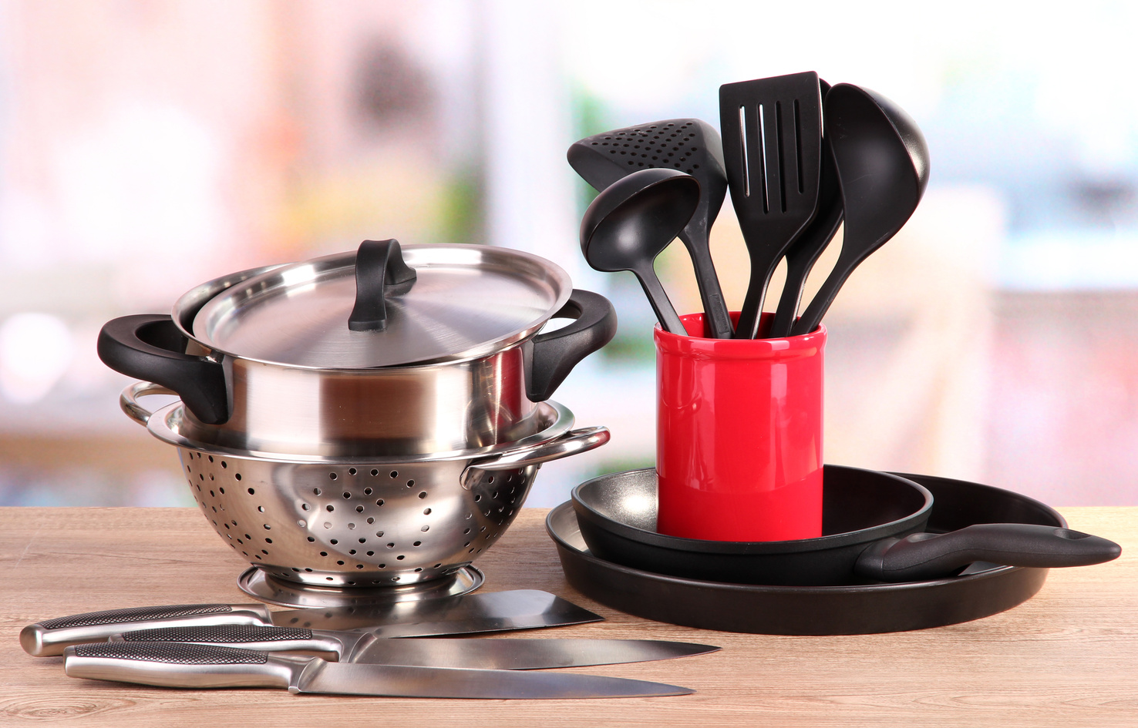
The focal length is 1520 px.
Tell me how long the pot lid at x=385, y=308 is, end to end. Report lengths in inches.
approx. 7.9 inches

Estimate, in the real 3D scene, the distance from the metal colander at x=361, y=501 to the pot lid at x=385, y=308. Report lengths in inches.
approx. 4.0 inches

The stainless steel pot at x=363, y=374 from the black slotted spatula at x=769, y=171, distance? Report lengths in inches.
approx. 10.3 inches

how long the stainless steel pot at x=363, y=374 in real life
Report lengths in inches.
approx. 10.4 inches

